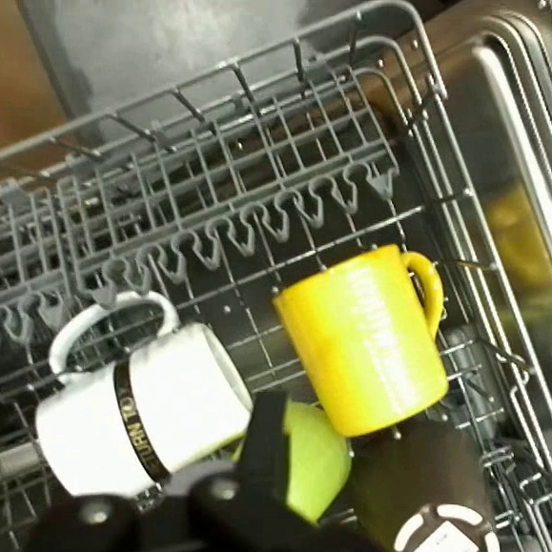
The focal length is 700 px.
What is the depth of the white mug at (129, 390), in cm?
41.7
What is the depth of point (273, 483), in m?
0.125
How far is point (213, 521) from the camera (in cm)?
10.5
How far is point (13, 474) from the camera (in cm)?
50.7
